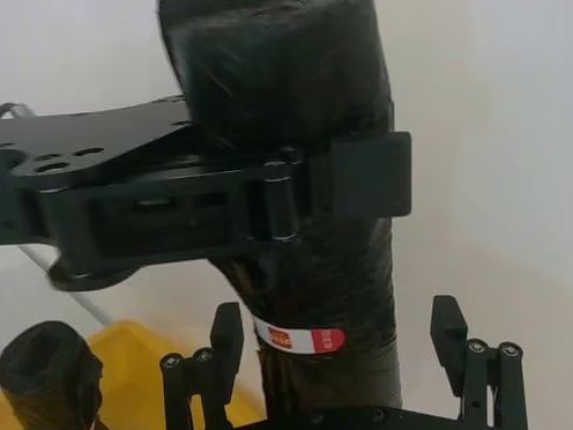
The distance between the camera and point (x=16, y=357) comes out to 26.2 centimetres.
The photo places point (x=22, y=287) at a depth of 50.7 centimetres.
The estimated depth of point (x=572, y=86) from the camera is 17.1 centimetres.
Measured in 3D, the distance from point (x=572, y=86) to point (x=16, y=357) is 30.8 centimetres.
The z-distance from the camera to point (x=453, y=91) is 20.1 centimetres.
